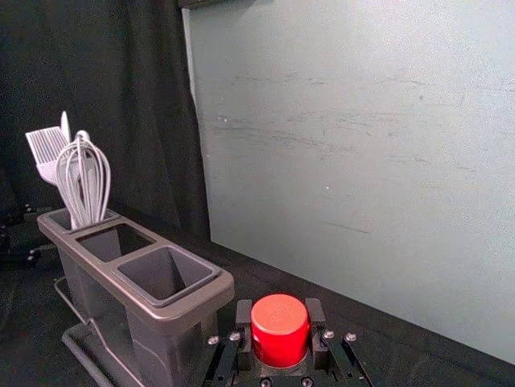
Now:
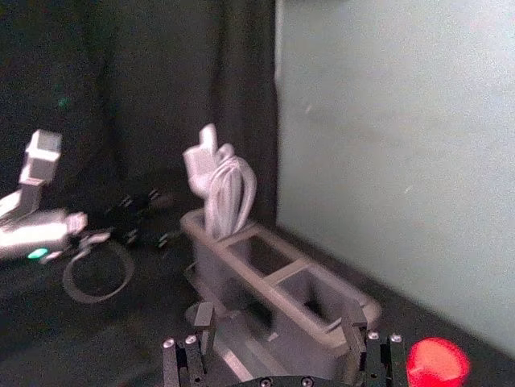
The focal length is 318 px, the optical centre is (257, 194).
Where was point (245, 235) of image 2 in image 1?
[107, 224]
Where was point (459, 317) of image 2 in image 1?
[390, 312]
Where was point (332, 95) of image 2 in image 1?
[246, 103]
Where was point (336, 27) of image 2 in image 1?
[241, 36]
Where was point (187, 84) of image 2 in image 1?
[94, 99]
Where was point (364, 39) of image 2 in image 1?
[267, 45]
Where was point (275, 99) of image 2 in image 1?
[192, 113]
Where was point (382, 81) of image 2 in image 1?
[288, 84]
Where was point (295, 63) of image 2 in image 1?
[208, 75]
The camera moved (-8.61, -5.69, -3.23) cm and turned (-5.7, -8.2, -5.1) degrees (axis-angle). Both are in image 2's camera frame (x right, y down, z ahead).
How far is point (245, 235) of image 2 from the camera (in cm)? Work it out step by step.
Same point in image 1: (107, 224)
Lens distortion: small
With the camera's turn undone = (107, 224) rotated by (5.7, 8.2, 5.1) degrees = (159, 181)
Parallax in x = 159 - 245 = -86 px
Pixels from centre = 159 - 257 = -98 px
Depth = (focal length * move right - pixels from centre * move ahead) / parallax = (318 * (-8.61) - (-98) * (-3.23)) / (-86) = (-2737.98 - 316.54) / (-86) = -3054.52 / (-86) = 35.5 cm
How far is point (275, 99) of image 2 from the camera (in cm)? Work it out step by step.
Same point in image 1: (192, 113)
Lens distortion: small
With the camera's turn undone = (192, 113) rotated by (5.7, 8.2, 5.1) degrees = (246, 76)
Parallax in x = 246 - 275 = -29 px
Pixels from centre = 246 - 257 = -11 px
Depth = (focal length * move right - pixels from centre * move ahead) / parallax = (318 * (-8.61) - (-11) * (-3.23)) / (-29) = (-2737.98 - 35.53) / (-29) = -2773.51 / (-29) = 95.6 cm
